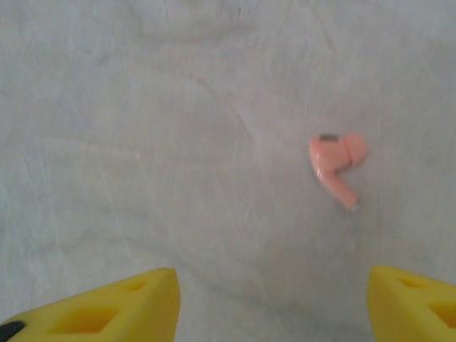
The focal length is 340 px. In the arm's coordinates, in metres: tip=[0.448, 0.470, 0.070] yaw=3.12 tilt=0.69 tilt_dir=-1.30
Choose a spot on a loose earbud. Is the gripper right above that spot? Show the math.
Loose earbud: at (337, 160)
Where the gripper would land: (298, 264)
Error right in the image ≈ 0.019 m
Error up in the image ≈ 0.041 m
Image right, in the arm's axes = (cos(yaw), sin(yaw)) = (cos(3.12), sin(3.12)) = (-1.000, 0.022)
Image up, in the arm's axes = (-sin(yaw), cos(yaw)) = (-0.022, -1.000)
Move = error right × image right + error up × image up = 0.019 × (-1.000, 0.022) + 0.041 × (-0.022, -1.000) = (-0.020, -0.041) m
New position = tip + move = (0.448, 0.470) + (-0.020, -0.041) = (0.428, 0.429) m
Distance to move = √((-0.020)² + (-0.041)²) = 0.046 m
Lined up (within 0.02 m)? 0.046 ≥ 0.02, so no
